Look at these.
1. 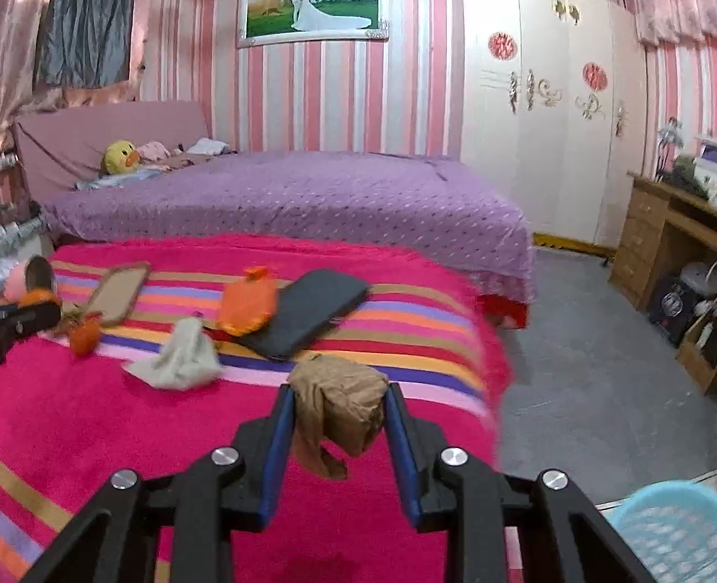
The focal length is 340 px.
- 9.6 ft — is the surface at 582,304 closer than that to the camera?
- Yes.
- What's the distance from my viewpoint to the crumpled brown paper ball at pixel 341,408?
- 0.3 ft.
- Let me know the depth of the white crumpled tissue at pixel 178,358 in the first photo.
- 0.8 ft.
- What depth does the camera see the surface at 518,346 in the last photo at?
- 3.9 ft.
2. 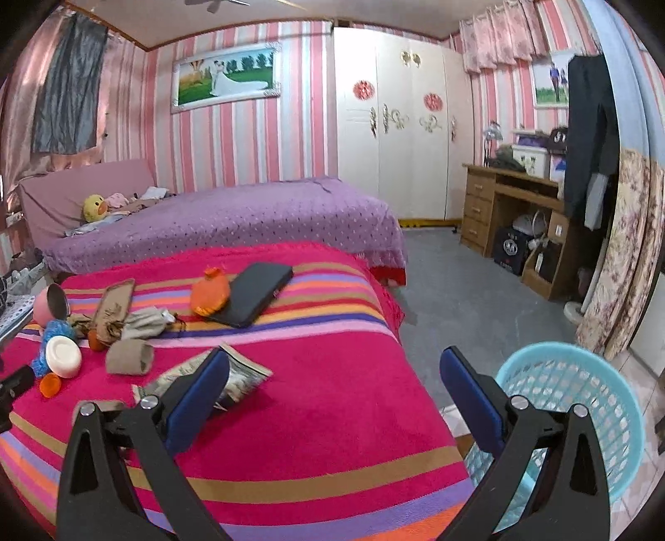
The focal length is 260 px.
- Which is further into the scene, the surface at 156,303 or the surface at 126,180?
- The surface at 126,180.
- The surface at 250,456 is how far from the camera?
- 0.5 ft.
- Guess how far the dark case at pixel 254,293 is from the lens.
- 1.1 ft.
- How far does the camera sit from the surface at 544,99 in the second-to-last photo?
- 6.0 ft.
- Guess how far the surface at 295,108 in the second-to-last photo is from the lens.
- 8.6 ft.
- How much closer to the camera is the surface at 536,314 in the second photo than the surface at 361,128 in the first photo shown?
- 5.2 ft.
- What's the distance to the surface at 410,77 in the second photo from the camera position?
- 6.3 ft.
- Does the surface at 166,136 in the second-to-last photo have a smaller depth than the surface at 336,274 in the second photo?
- No.
